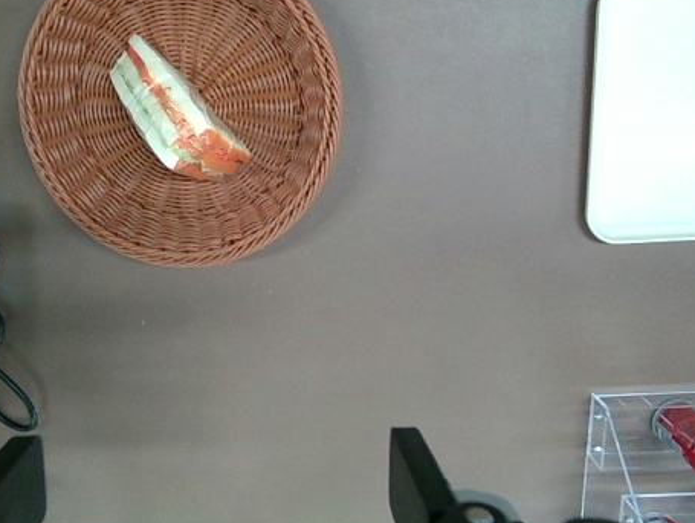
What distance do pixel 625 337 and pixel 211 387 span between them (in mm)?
454

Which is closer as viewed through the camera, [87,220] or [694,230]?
[87,220]

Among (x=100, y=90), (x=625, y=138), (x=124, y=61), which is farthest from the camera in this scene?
(x=625, y=138)

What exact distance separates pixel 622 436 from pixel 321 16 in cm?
56.3

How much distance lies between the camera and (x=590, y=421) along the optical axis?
2.268 feet

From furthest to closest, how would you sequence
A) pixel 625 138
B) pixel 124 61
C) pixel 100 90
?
pixel 625 138 → pixel 100 90 → pixel 124 61

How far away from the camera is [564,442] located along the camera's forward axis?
697mm

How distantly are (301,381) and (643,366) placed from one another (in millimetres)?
375

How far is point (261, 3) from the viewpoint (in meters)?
0.53

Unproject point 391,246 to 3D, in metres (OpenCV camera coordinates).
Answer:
(0.045, -0.016, 0.624)

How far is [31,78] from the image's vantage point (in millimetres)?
504

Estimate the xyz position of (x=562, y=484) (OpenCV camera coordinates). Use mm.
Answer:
(245, 254, 710)

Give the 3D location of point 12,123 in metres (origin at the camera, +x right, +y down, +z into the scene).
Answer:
(-0.336, -0.139, 0.563)

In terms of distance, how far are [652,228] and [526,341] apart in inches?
6.88

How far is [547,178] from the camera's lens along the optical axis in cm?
61.6

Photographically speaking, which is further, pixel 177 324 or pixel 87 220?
pixel 177 324

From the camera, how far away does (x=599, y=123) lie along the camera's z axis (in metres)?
0.60

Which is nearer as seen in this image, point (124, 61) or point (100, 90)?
point (124, 61)

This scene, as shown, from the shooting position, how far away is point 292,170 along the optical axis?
1.878ft

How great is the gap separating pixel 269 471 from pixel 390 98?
43.4 centimetres

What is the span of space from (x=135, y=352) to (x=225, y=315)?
0.356 ft

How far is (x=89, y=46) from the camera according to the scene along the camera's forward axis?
0.53 meters

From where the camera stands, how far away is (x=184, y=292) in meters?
0.62
